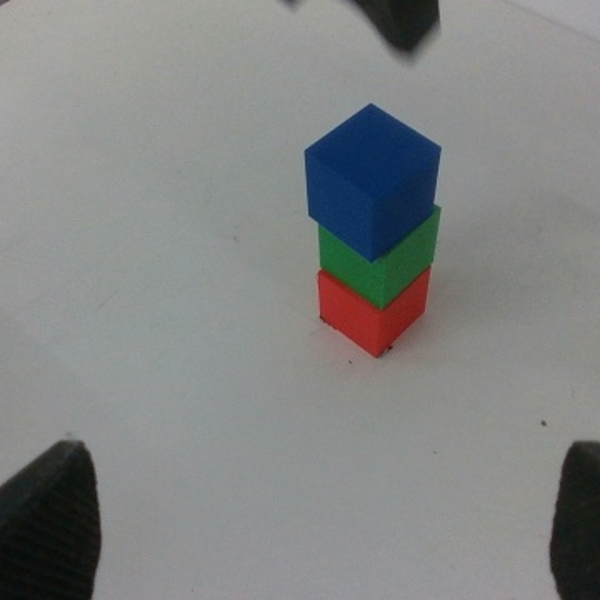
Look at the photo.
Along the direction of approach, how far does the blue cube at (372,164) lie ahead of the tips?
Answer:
27.2 cm.
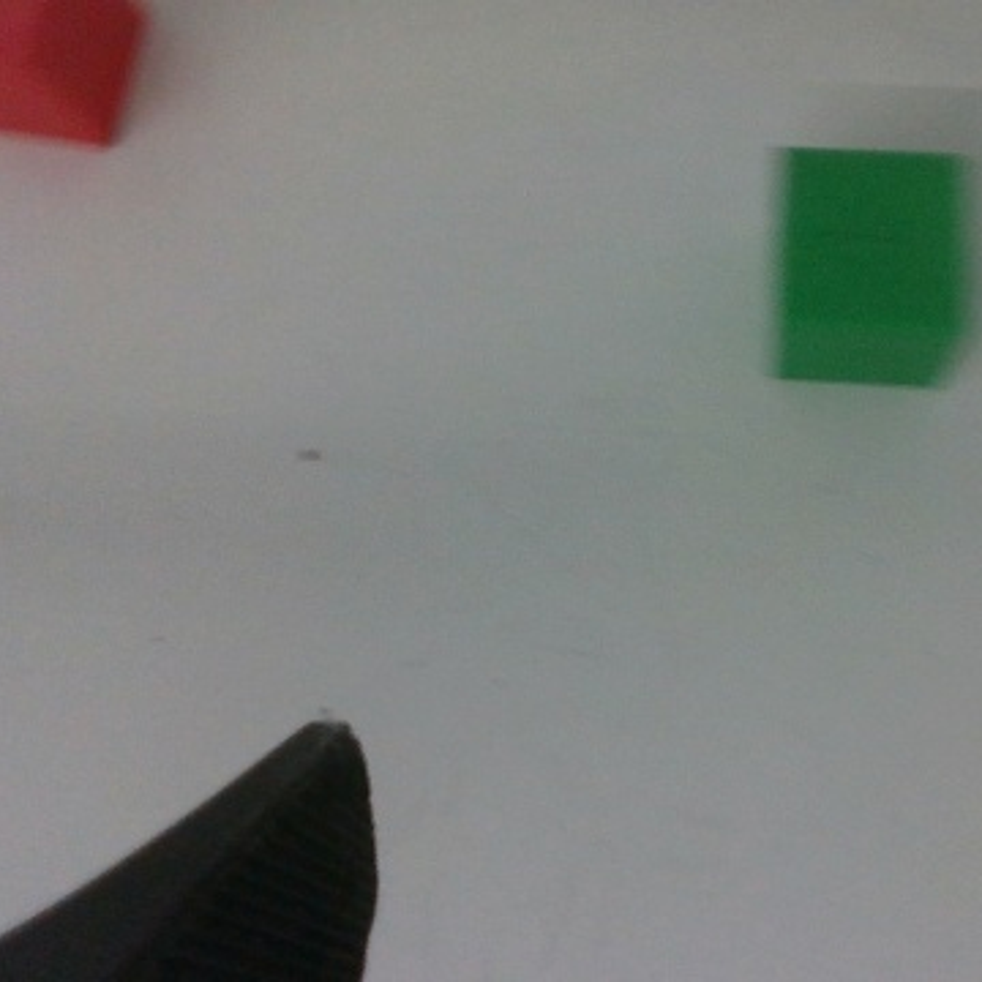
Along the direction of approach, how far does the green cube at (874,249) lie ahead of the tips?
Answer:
22.7 cm.
